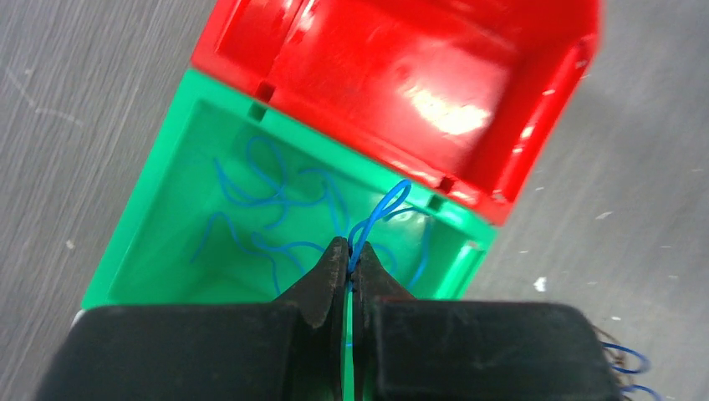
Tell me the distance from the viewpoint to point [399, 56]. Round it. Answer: about 23 centimeters
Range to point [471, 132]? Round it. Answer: about 24 centimeters
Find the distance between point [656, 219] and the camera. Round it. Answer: about 25 centimeters
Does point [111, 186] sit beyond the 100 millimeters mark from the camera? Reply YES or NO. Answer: YES
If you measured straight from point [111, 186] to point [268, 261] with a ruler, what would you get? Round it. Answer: about 11 centimeters
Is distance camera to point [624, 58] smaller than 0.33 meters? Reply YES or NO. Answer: YES
